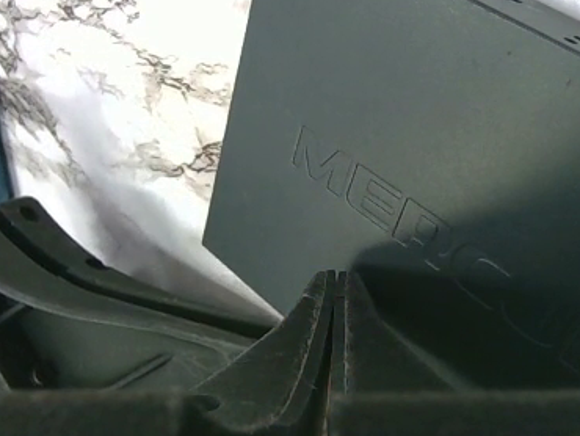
Q: More than 3 in between the camera and the point at column 359, row 107? (Y/N)
A: Y
Q: am i right that the point at column 113, row 281 is further from camera than the point at column 386, row 126
(Y/N)
A: Y
Q: Depth of the point at column 378, row 294 from the viewer? Report lengths in inches.
A: 5.7 in.
